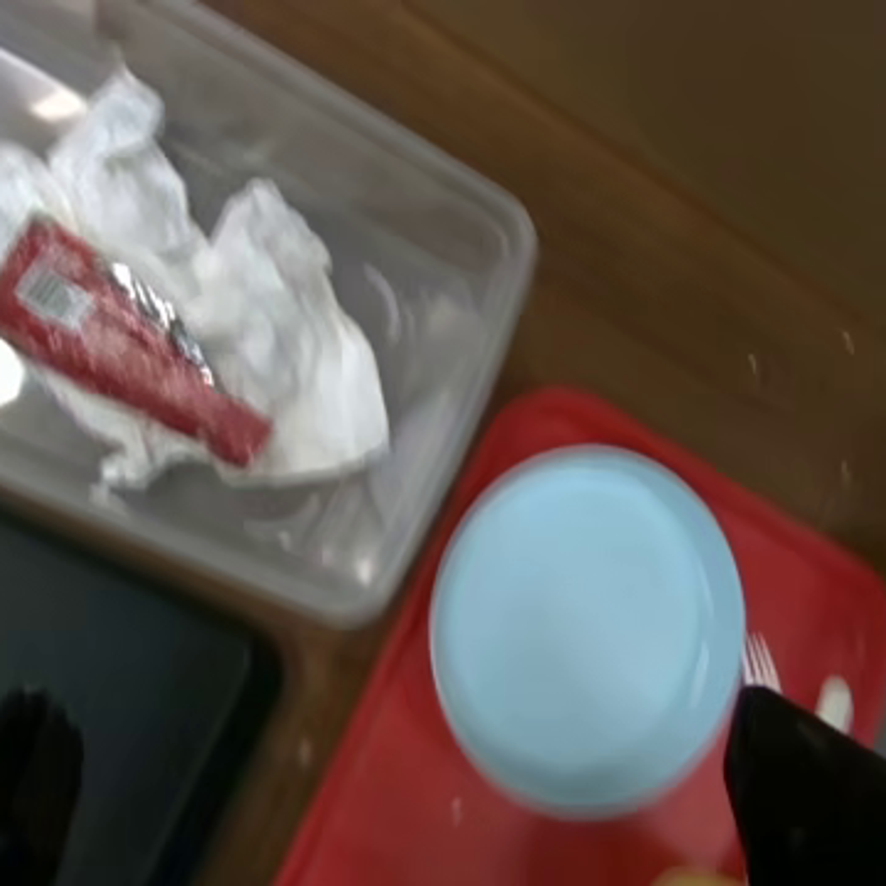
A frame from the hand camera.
**If the red wrapper switched sides relative to the gripper, would it end up on the camera's right?**
Yes

**To push the red wrapper off the nearer of the photo's left and right edges, which side of it do I poke, left or right?**
Right

**Is the part of the light blue plate @ (x=589, y=606) lost if only the left half of the frame is kept?**
Yes

